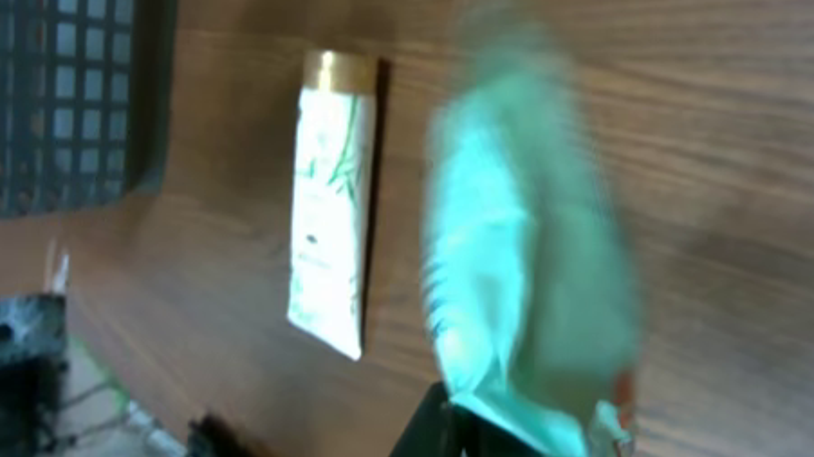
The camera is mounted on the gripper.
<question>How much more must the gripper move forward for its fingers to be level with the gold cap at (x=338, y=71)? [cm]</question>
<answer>29.0</answer>
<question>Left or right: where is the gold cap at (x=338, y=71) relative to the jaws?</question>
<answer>left</answer>
